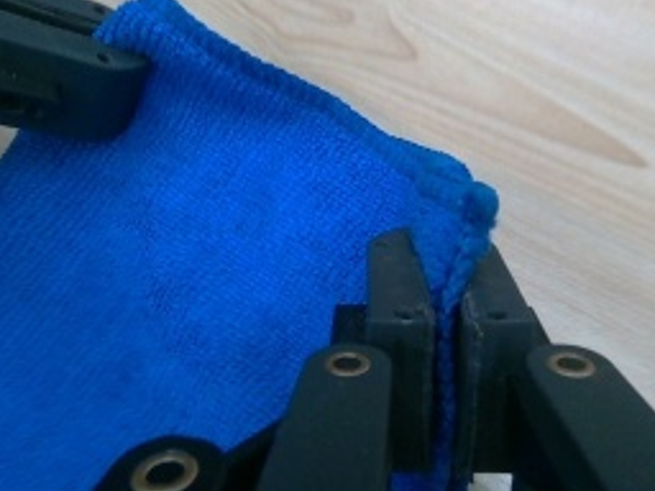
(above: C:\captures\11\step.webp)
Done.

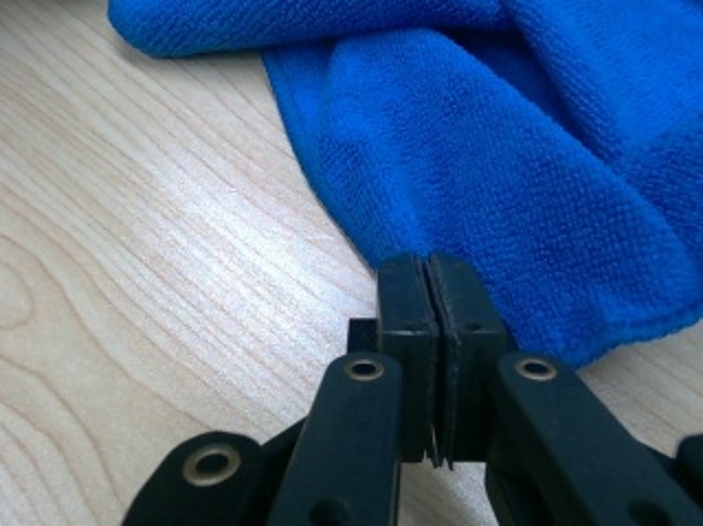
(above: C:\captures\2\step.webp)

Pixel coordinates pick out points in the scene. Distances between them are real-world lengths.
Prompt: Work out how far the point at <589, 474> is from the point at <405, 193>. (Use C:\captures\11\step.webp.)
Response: 2.8 inches.

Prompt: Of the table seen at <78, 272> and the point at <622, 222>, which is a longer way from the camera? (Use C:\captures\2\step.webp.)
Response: The table seen at <78, 272>.

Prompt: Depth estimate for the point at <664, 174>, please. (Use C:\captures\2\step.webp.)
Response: 3.5 inches.

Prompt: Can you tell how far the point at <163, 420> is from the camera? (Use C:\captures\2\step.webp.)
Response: 4.1 inches.

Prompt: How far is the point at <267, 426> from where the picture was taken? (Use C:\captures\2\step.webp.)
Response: 4.1 inches.

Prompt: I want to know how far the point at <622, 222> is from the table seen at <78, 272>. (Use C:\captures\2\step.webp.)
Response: 4.9 inches.

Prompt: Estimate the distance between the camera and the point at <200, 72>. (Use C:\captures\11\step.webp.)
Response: 5.1 inches.

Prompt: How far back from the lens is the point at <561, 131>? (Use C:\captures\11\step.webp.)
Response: 5.8 inches.

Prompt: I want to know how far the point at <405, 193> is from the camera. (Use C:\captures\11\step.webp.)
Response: 4.5 inches.

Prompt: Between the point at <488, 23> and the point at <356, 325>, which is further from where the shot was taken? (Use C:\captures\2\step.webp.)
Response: The point at <488, 23>.

